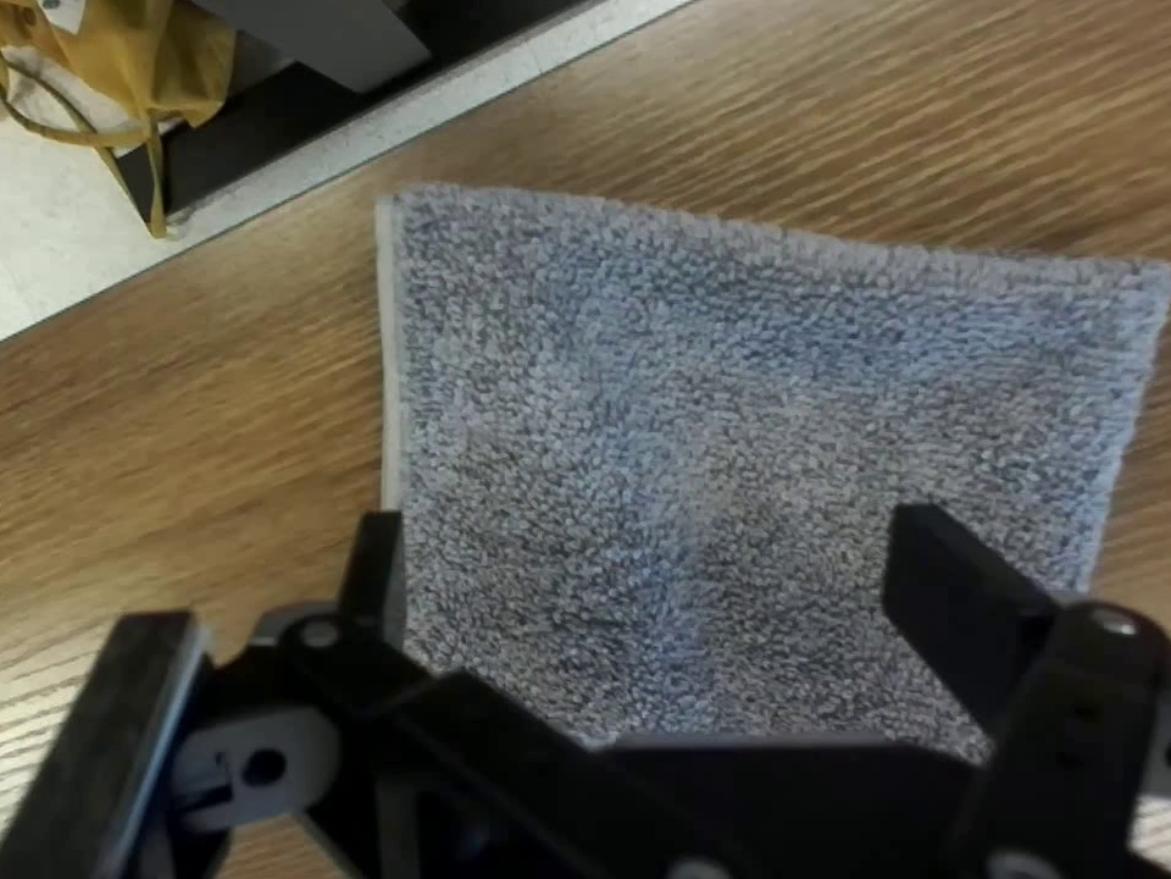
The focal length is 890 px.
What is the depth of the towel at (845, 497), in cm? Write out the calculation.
Actual size ≈ 17.0 cm
Edge pixels: (385, 446), (1102, 527)
Size in pixels = √((1102 - 385)² + (527 - 446)²) = 722 px
Depth = focal length · actual size / size in pixels = 890 · 17.0 / 722 = 21.0 cm
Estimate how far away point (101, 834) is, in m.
0.082
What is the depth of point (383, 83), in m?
0.884
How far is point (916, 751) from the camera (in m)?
0.097
